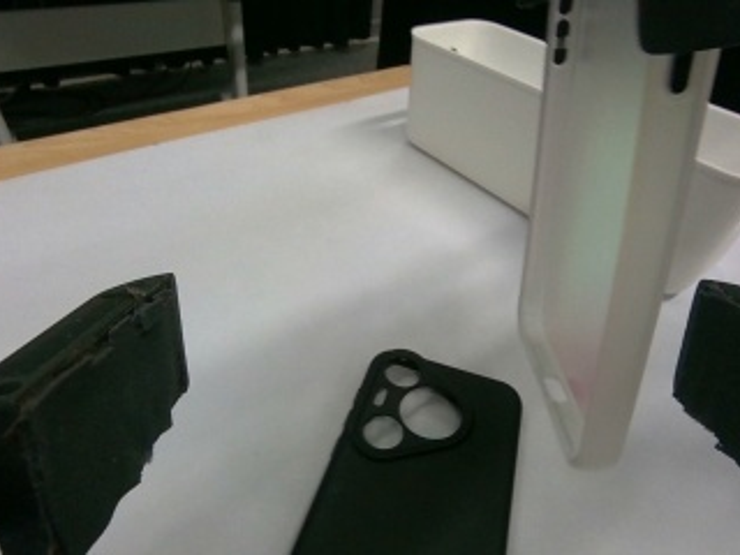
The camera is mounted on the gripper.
[request] Need depth of the point at (98,250) from the camera. Give it in centimeters.
[reply] about 31.4 centimeters
[request] In this photo, does the point at (718,135) lie less than 20 centimeters from the point the shot was taken from? Return a boolean.
[reply] false
[request] How far away does the black phone case sit from the point where this was shot? Give it in centimeters.
[reply] about 20.8 centimeters
[request] is there a scale here
Return a boolean.
[reply] false
